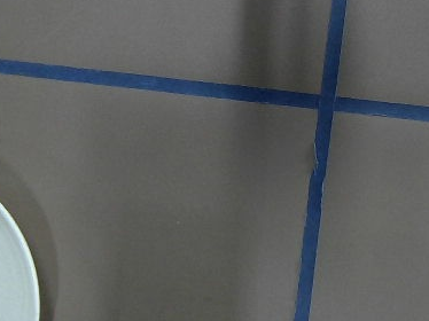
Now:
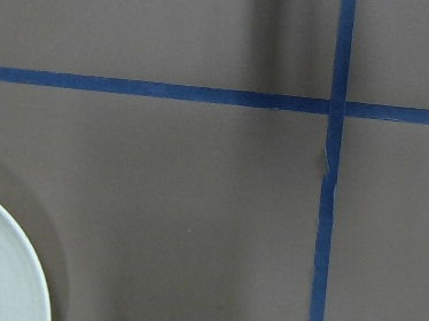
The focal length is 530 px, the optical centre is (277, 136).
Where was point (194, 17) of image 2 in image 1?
[186, 11]
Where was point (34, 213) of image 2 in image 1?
[26, 203]
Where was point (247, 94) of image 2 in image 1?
[238, 88]
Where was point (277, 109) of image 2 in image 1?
[267, 103]
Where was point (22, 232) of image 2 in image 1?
[13, 221]
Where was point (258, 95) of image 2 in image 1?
[249, 89]
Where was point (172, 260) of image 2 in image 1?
[161, 252]
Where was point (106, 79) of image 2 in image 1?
[98, 72]
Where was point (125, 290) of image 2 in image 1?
[114, 281]
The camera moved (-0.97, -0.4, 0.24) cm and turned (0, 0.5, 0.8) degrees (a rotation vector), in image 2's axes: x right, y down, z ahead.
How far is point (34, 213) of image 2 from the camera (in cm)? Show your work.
Match in image 1: (26, 203)
Lens distortion: small
With the camera's turn undone = (26, 203) rotated by (0, -0.5, -0.8) degrees = (21, 207)
Parallax in x = 21 - 34 = -13 px
Pixels from centre = 21 - 277 = -256 px
Depth = (focal length * move right - pixels from centre * move ahead) / parallax = (530 * (-0.97) - (-256) * 0.24) / (-13) = (-514.1 - (-61.44)) / (-13) = -452.66 / (-13) = 34.8 cm
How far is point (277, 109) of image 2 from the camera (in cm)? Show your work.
Match in image 1: (267, 103)
Lens distortion: small
With the camera's turn undone = (267, 103) rotated by (0, -0.5, -0.8) degrees = (262, 103)
Parallax in x = 262 - 277 = -15 px
Pixels from centre = 262 - 277 = -15 px
Depth = (focal length * move right - pixels from centre * move ahead) / parallax = (530 * (-0.97) - (-15) * 0.24) / (-15) = (-514.1 - (-3.6)) / (-15) = -510.5 / (-15) = 34.0 cm
